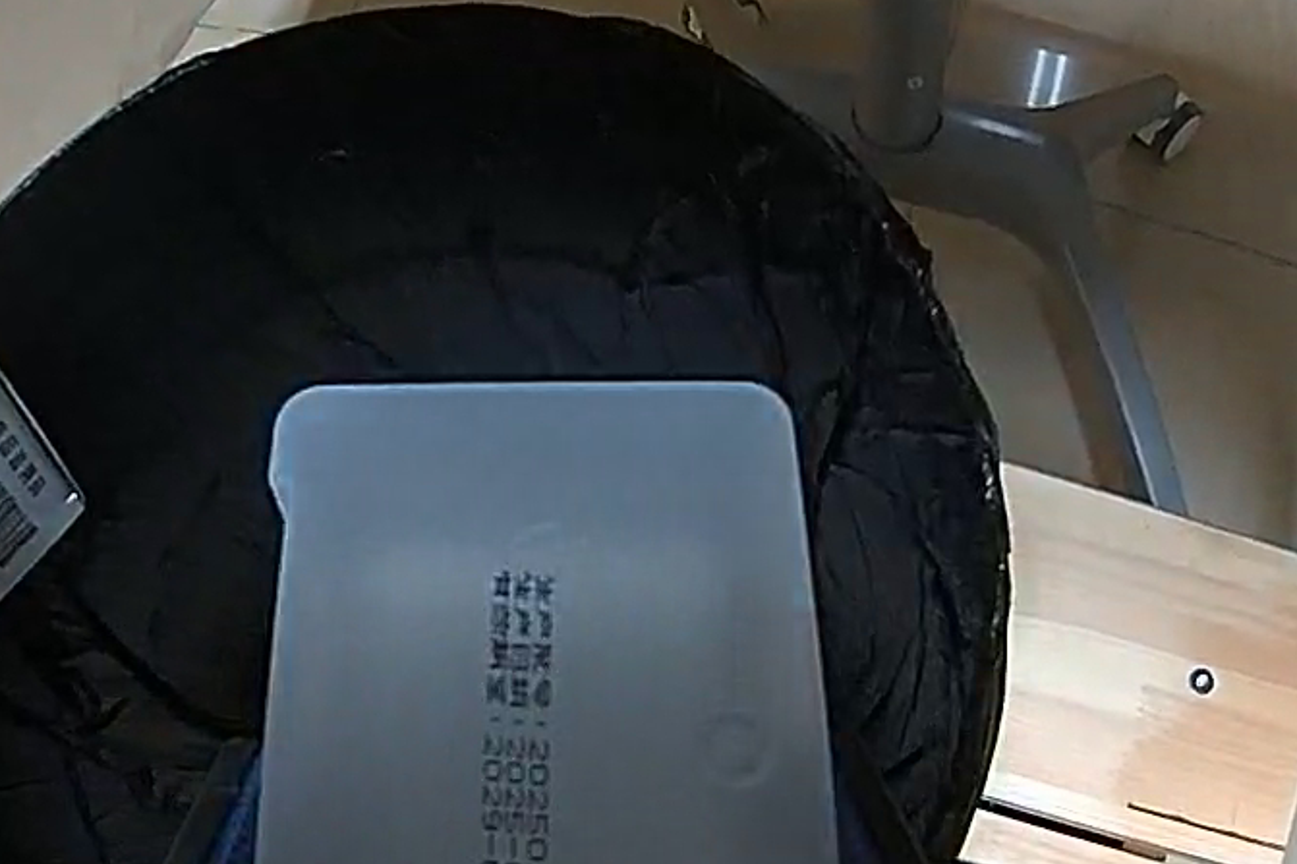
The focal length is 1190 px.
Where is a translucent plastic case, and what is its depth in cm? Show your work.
Position in the image: (536, 791)
Endpoints: (257, 801), (835, 790)
Size in the image = √((835 − 257)² + (801 − 790)²) = 578 px
Real size ≈ 5.1 cm
Depth = focal length × real size ÷ size in the image = 1190 × 5.1 ÷ 578 = 10.5 cm
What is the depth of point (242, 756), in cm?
10.6
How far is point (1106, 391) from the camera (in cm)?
81.4
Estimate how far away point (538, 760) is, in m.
0.101
